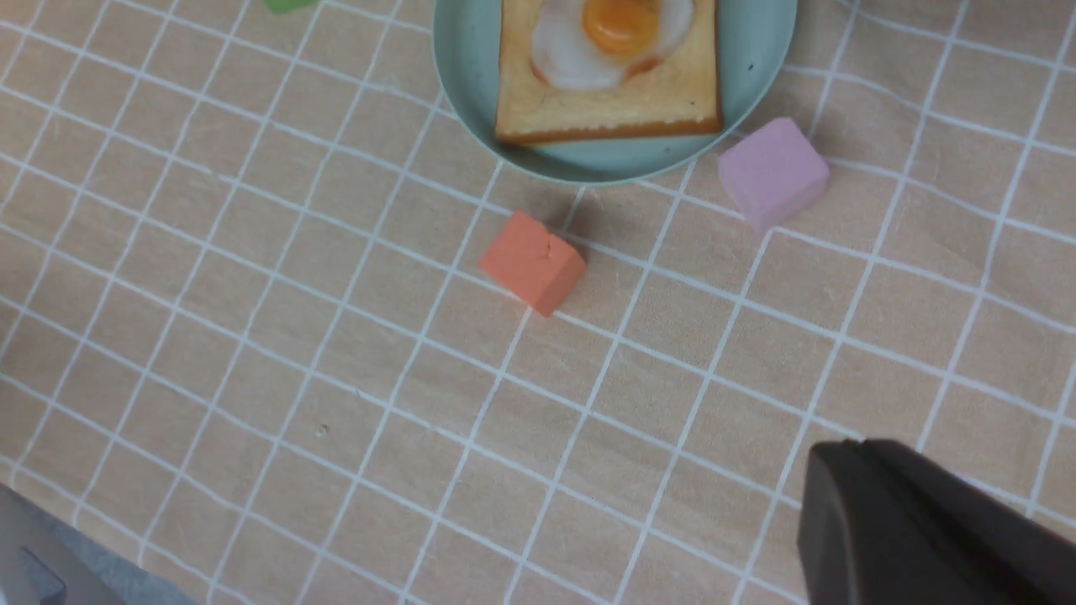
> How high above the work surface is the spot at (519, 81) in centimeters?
Its height is 2 cm.
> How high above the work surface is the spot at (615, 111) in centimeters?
Its height is 2 cm.
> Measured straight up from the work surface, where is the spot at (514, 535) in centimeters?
Its height is 0 cm.
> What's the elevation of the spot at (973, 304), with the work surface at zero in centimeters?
Its height is 0 cm.
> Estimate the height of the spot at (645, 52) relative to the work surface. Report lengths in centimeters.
Its height is 2 cm.
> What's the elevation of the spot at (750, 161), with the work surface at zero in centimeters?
Its height is 3 cm.
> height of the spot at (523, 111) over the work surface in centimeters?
Its height is 2 cm.
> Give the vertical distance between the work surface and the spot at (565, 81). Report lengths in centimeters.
It's 2 cm up.
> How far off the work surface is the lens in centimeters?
The camera is at 37 cm.
